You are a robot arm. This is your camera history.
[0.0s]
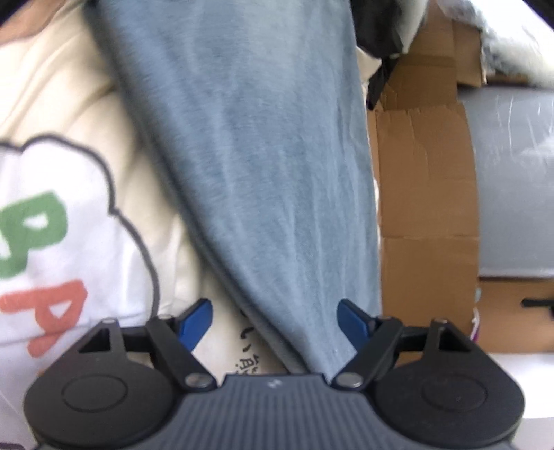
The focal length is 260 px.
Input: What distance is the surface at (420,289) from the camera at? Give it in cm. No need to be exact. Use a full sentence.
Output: The surface at (420,289) sits 52cm from the camera.
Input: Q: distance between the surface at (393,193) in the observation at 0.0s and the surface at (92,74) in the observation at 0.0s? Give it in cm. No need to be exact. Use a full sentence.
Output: Measured in 3D, the distance from the surface at (393,193) in the observation at 0.0s to the surface at (92,74) in the observation at 0.0s is 60cm.
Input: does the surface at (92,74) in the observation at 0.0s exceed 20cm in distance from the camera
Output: No
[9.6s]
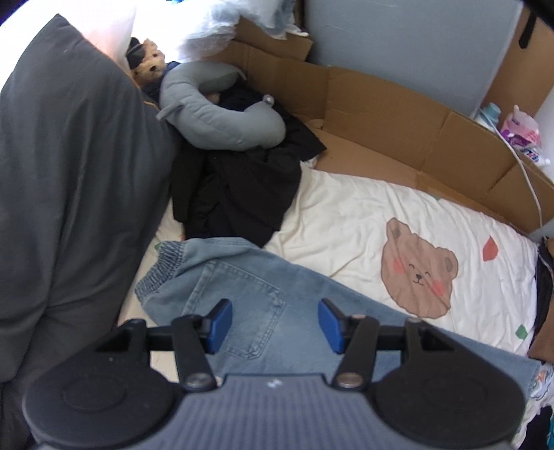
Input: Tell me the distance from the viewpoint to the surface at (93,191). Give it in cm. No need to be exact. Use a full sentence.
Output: The surface at (93,191) lies at roughly 36cm from the camera.
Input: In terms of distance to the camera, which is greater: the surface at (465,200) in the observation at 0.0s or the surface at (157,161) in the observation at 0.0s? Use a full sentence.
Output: When the surface at (465,200) in the observation at 0.0s and the surface at (157,161) in the observation at 0.0s are compared by camera distance, the farther is the surface at (465,200) in the observation at 0.0s.
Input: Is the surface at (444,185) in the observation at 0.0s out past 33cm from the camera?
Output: Yes
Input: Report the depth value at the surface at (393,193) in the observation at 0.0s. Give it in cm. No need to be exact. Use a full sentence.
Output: The range from the camera to the surface at (393,193) in the observation at 0.0s is 56cm.
